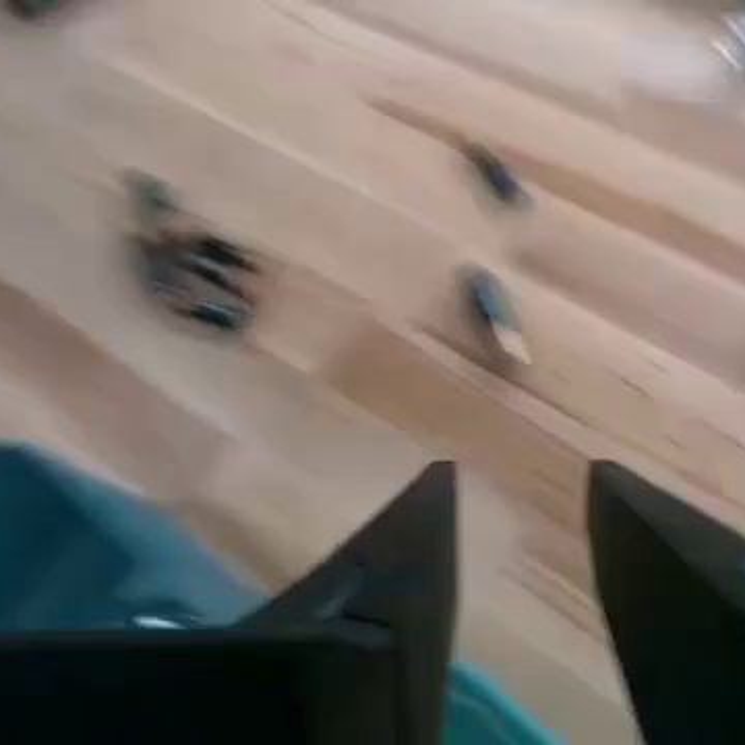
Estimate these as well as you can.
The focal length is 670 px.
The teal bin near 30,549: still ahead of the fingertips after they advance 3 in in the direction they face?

yes

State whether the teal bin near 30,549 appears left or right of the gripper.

left

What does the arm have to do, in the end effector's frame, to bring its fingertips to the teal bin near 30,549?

8.0 in left, 4.7 in down and 6.0 in forward

